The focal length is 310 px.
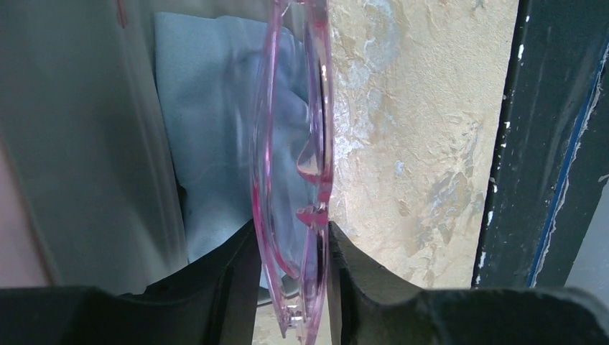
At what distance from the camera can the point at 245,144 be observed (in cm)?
13.4

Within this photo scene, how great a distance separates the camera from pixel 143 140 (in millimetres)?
114

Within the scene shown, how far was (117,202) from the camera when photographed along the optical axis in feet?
0.35

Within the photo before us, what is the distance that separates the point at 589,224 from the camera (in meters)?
0.27

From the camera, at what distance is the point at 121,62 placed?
10.2cm

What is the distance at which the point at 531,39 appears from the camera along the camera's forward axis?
0.16 m

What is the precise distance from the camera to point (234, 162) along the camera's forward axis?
0.440 feet

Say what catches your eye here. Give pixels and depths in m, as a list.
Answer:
- light blue cloth (208, 144): 0.125 m
- translucent pink-purple sunglasses (291, 180): 0.143 m

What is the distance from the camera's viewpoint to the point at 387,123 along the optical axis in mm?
162

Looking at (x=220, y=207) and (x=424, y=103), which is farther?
(x=424, y=103)

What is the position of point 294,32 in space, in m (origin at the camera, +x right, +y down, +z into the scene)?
(-0.006, -0.057, 0.123)

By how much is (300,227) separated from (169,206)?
0.06 meters

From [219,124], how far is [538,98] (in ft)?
0.61

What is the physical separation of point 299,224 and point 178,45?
0.09m

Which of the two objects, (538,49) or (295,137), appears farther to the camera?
(538,49)

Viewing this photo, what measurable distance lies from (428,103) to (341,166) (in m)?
0.06

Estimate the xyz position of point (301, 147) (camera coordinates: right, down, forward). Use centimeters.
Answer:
(-0.3, -1.2, 14.0)
